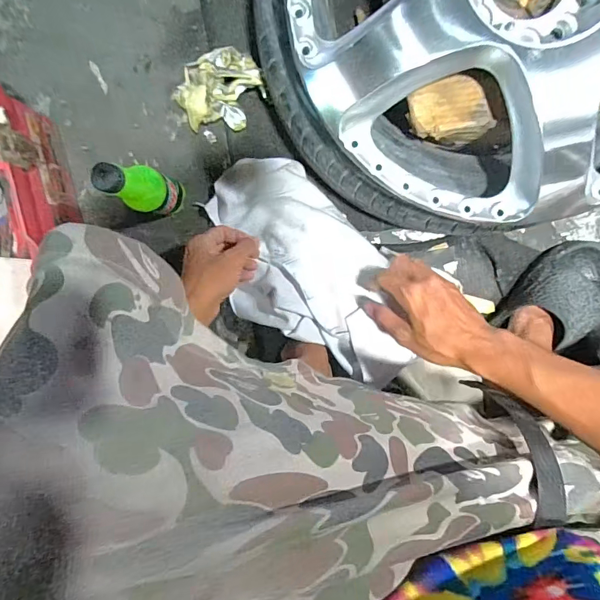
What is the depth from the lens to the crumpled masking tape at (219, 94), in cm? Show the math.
Edge pixels: (172, 94), (266, 94)
Actual size across the line of sight ≈ 12.8 cm
Size in pixels = 266 − 172 = 94 px
Focal length ≈ 420 px
Distance from the camera = focal length × actual size / size in pixels = 420 × 12.8 / 94 = 57.2 cm
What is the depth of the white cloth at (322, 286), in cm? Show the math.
Edge pixels: (216, 181), (394, 378)
Actual size across the line of sight ≈ 35.6 cm
Size in pixels = √((394 − 216)² + (378 − 181)²) = 266 px
Distance from the camera = focal length × actual size / size in pixels = 420 × 35.6 / 266 = 56.2 cm
